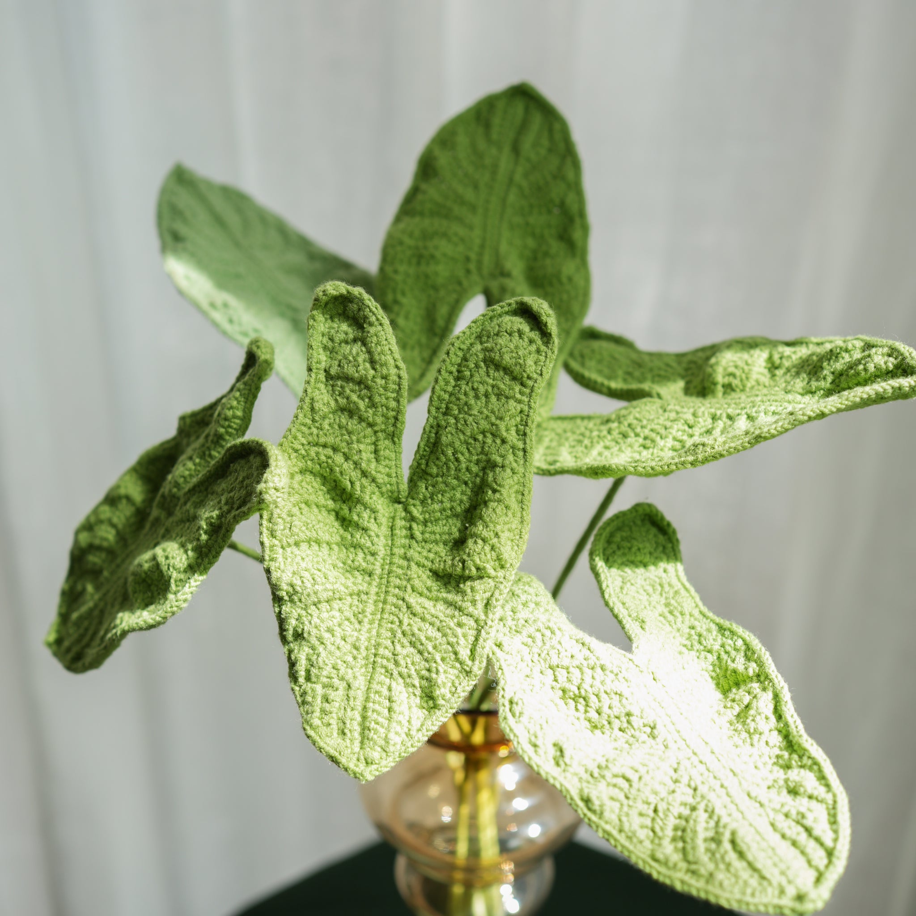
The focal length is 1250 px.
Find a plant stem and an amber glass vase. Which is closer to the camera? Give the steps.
Plant stem: pixel (587, 535), depth ≈ 53.4 cm
Amber glass vase: pixel (470, 823), depth ≈ 60.7 cm
Compare the depths: 53.4 < 60.7
Answer: plant stem
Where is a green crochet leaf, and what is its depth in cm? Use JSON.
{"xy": [393, 536], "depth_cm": 45.9}
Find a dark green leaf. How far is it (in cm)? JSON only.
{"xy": [161, 523], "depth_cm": 50.4}
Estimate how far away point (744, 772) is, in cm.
41.5
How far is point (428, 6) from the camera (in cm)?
78.3
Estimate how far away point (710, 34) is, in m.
0.753
